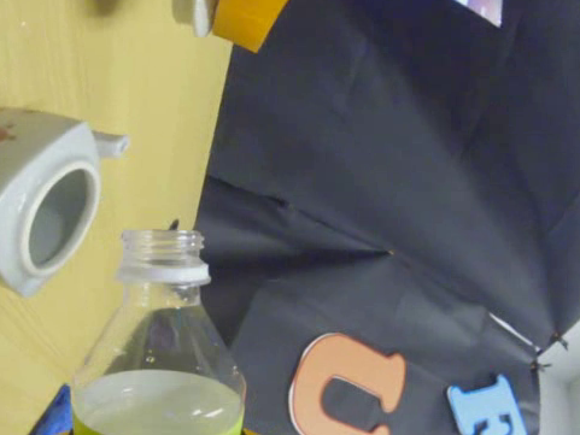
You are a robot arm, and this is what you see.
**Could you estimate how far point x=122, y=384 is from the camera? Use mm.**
94 mm

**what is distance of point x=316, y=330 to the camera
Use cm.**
81.9 cm

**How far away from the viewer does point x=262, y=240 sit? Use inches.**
38.7 in

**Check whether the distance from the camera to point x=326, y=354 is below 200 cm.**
yes

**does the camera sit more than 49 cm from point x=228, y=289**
yes

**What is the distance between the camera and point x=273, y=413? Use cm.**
63.2 cm

